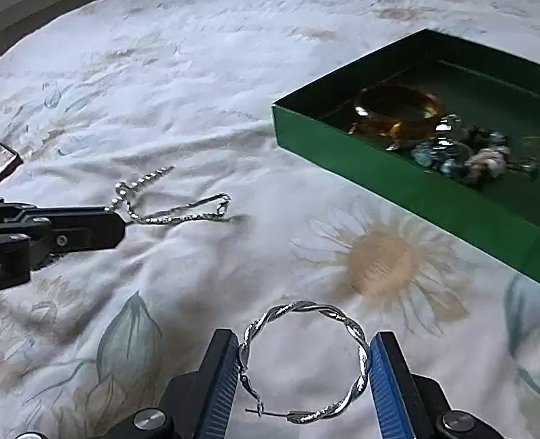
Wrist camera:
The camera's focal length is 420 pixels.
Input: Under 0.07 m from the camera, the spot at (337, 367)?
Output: No
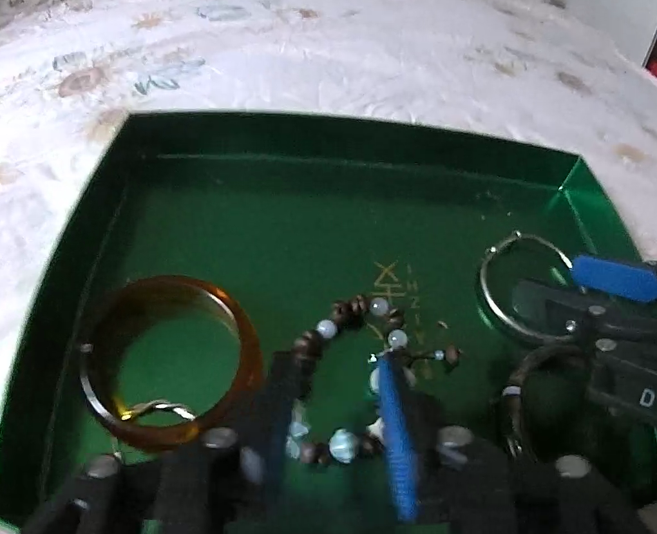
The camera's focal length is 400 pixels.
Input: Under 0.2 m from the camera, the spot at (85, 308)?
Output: Yes
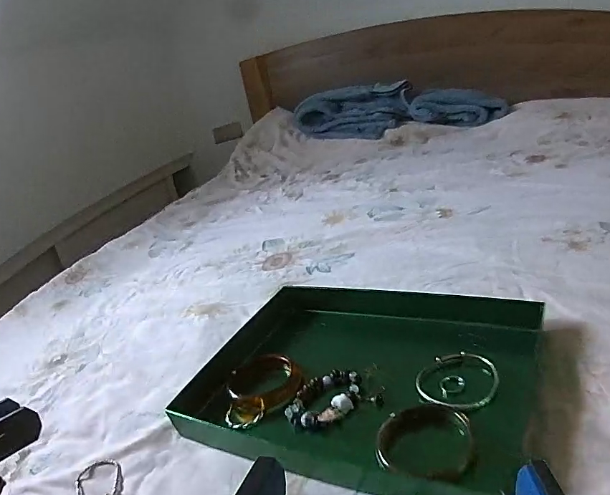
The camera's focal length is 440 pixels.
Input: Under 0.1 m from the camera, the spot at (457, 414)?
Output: No
